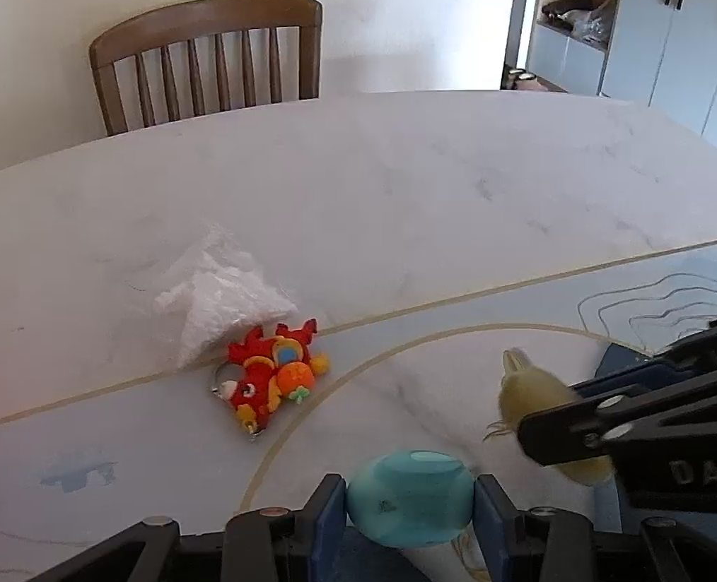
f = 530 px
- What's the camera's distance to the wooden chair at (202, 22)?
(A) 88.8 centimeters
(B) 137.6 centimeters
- A
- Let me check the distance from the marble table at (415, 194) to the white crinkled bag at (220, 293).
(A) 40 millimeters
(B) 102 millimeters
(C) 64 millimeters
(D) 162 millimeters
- D
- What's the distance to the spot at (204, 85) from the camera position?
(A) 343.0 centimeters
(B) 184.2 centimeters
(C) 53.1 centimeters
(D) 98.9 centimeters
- D
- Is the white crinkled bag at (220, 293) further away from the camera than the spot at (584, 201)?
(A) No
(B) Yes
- A
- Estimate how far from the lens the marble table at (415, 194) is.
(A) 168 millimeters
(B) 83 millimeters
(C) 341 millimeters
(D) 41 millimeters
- C
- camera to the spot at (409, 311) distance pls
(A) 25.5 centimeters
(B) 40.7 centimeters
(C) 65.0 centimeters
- A
